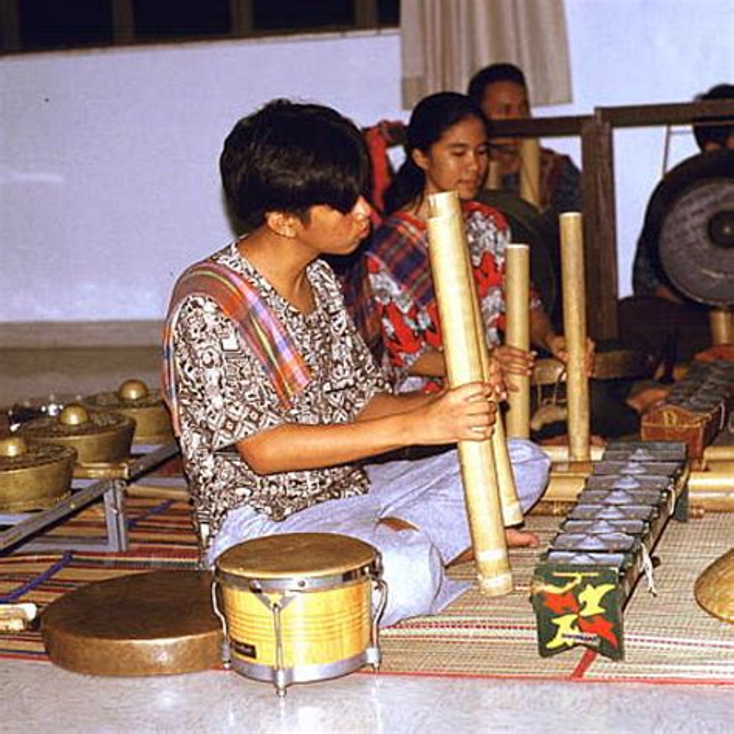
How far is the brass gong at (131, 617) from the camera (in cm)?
251.0
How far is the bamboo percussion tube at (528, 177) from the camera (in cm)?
560.2
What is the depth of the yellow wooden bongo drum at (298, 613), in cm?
231.6
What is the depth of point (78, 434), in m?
3.47
